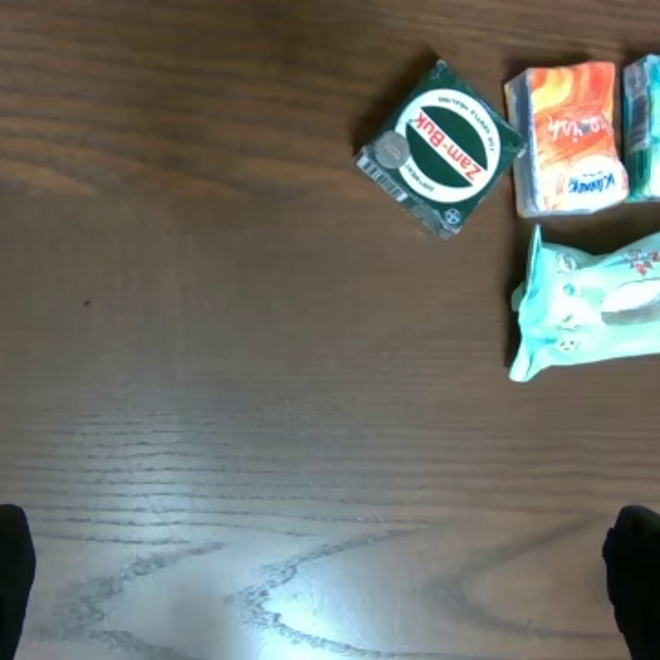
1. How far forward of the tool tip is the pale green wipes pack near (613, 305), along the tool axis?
206 millimeters ahead.
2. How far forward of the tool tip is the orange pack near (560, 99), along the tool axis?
248 millimeters ahead.
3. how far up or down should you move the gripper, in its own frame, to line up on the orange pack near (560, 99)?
The TCP, moving up or down in the gripper's frame to center on the orange pack near (560, 99), needs to go 45 millimeters up.
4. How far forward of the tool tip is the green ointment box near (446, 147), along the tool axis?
235 millimeters ahead.
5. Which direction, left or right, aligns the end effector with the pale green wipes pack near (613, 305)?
Right, judging by the image.
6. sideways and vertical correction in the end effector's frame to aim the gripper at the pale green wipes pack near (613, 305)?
You'd move 152 millimeters to the right and 49 millimeters down.
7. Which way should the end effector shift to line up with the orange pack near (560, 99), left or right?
right
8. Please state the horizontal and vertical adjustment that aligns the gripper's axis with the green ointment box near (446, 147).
In gripper coordinates, pointing the fingers straight at the green ointment box near (446, 147) calls for a shift of 66 millimeters to the right and 24 millimeters up.
